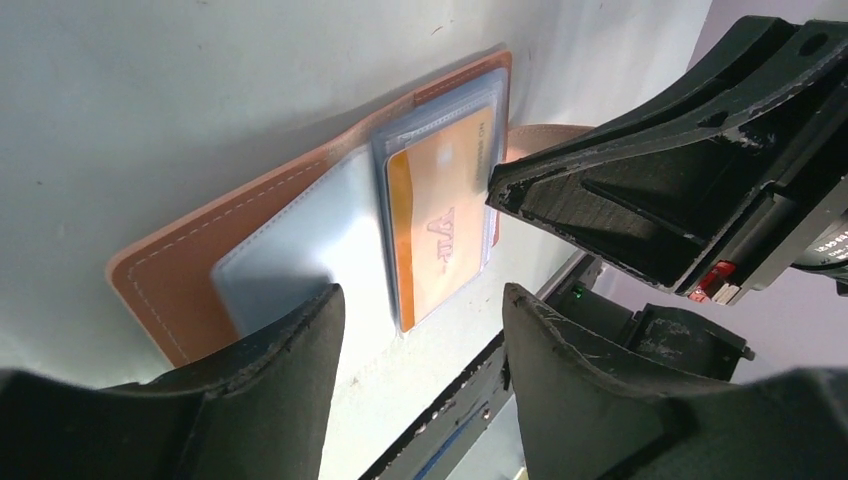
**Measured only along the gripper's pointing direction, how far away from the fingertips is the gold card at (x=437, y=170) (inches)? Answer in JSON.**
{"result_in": 1.6}

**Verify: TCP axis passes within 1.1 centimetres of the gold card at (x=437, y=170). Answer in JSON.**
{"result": false}

